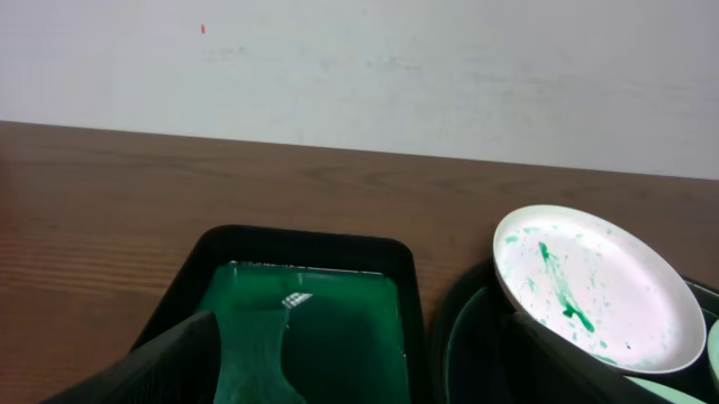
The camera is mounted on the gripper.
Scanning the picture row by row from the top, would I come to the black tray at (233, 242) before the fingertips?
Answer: Yes
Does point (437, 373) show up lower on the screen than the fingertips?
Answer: Yes
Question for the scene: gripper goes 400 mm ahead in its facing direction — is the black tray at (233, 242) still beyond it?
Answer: No
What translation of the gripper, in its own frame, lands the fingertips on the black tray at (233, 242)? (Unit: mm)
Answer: Left 116 mm, down 106 mm and forward 209 mm
